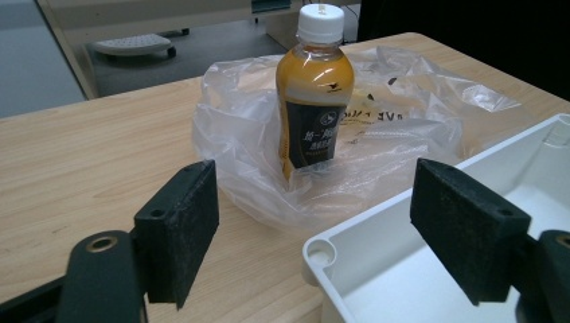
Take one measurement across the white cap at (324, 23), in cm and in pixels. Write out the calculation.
Real span ≈ 2.9 cm
Endpoints: (299, 23), (343, 23)
Span in the image = 343 - 299 = 44 px
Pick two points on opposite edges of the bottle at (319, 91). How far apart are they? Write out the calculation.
Real span ≈ 5.4 cm
Endpoints: (277, 91), (351, 91)
Span in the image = 351 - 277 = 74 px
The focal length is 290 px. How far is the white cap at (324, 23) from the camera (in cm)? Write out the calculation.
Depth = focal length × real span / span in the image = 290 × 2.9 / 44 = 19.1 cm
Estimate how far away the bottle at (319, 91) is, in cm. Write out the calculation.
Depth = focal length × real span / span in the image = 290 × 5.4 / 74 = 21.2 cm
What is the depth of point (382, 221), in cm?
19.2
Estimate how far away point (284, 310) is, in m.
0.21
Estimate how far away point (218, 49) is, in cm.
187.7
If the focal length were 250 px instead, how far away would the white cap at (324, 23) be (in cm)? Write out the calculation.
Depth = focal length × real span / span in the image = 250 × 2.9 / 44 = 16.5 cm
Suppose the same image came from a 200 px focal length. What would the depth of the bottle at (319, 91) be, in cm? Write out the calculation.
Depth = focal length × real span / span in the image = 200 × 5.4 / 74 = 14.6 cm
